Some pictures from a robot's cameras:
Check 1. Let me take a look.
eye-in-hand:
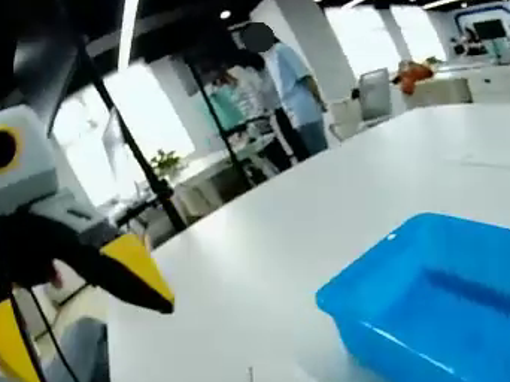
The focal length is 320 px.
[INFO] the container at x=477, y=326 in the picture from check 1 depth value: 15.5 cm
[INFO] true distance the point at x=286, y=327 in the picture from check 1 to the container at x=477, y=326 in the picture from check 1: 15.6 cm
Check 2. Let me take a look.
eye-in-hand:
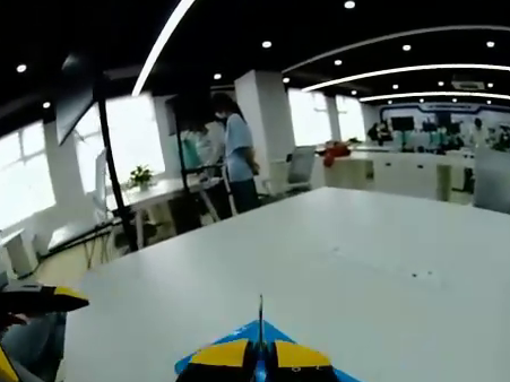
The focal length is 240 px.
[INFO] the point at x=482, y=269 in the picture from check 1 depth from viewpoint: 17.7 cm
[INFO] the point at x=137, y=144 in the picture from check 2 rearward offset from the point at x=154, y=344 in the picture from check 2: 359.5 cm
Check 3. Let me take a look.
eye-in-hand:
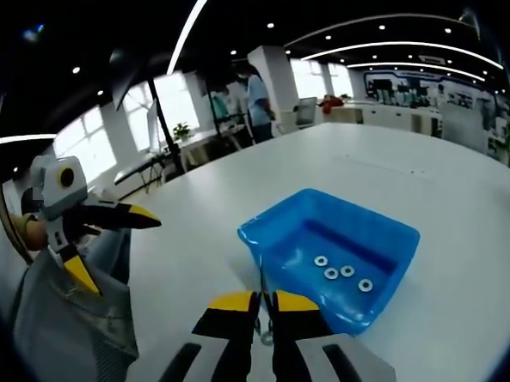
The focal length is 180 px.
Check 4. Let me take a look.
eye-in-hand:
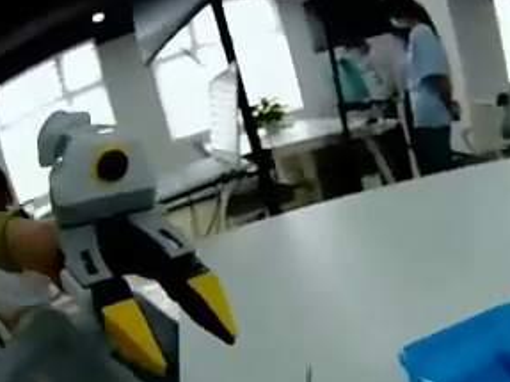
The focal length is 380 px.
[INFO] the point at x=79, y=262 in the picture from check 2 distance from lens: 258.9 cm
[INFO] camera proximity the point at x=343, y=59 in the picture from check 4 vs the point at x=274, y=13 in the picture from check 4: the point at x=343, y=59 in the picture from check 4
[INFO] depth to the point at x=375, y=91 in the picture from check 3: 351.0 cm
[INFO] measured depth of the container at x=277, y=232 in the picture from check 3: 23.0 cm
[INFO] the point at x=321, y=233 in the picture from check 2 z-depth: 61.5 cm
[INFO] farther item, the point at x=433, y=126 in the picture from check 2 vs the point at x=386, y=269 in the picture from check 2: the point at x=433, y=126 in the picture from check 2
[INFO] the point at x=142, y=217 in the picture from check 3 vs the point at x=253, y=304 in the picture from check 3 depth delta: 11.8 cm
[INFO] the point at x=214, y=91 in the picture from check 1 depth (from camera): 189.8 cm
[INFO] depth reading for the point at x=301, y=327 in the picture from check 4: 39.1 cm
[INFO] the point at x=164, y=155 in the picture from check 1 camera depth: 299.9 cm
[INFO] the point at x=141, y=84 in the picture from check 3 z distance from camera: 304.9 cm
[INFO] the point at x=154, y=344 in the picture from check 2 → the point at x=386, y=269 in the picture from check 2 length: 42.9 cm
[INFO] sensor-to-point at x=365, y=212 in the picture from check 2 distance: 72.0 cm
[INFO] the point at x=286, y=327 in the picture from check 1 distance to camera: 24.7 cm
